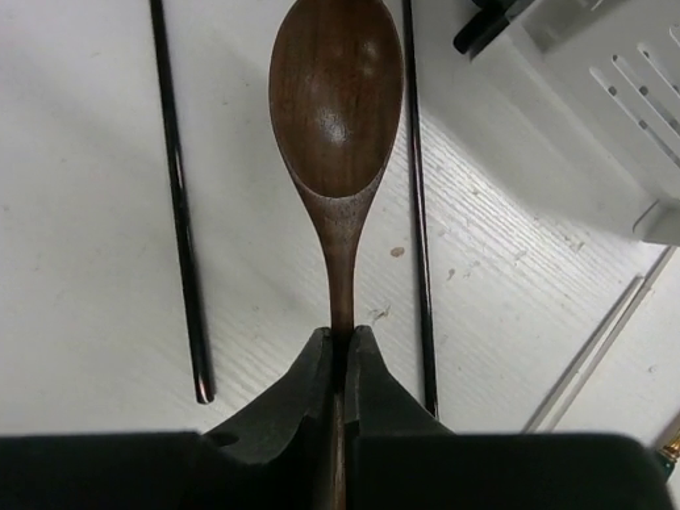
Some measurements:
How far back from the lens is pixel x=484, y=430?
Approx. 8.8 in
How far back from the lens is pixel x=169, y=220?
Approx. 8.1 in
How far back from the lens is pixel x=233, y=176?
Approx. 8.1 in
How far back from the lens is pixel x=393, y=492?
Approx. 1.2 in
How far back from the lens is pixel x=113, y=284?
Approx. 8.2 in
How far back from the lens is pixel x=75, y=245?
Approx. 8.1 in
